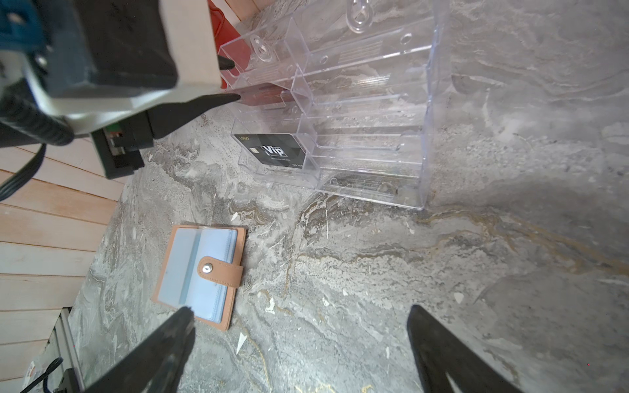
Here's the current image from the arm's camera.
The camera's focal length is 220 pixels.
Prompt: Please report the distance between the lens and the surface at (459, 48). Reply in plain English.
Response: 7.5 inches from the camera.

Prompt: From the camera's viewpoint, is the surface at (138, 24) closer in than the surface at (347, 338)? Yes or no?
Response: yes

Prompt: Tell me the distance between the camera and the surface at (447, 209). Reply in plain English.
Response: 6.3 inches, roughly.

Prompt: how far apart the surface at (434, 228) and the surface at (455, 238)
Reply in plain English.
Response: Straight line: 0.5 inches.

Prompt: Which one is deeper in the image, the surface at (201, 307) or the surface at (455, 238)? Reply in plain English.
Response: The surface at (201, 307) is farther.

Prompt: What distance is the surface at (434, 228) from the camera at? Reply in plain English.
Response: It's roughly 6.4 inches from the lens.

